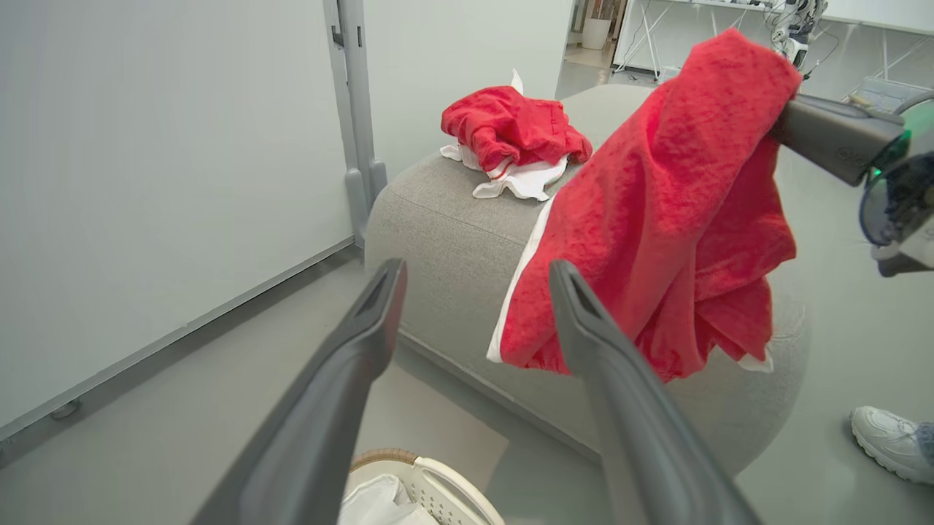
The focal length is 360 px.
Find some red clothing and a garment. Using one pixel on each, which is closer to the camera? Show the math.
Red clothing: at (507, 125), depth ~ 43.1 cm
Garment: at (666, 224), depth ~ 16.4 cm
Depths: 16.4 < 43.1
Answer: garment
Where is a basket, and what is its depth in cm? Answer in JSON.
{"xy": [439, 489], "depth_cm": 36.0}
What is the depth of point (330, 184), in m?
0.725
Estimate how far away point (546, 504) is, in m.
0.468
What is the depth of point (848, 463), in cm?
52.1
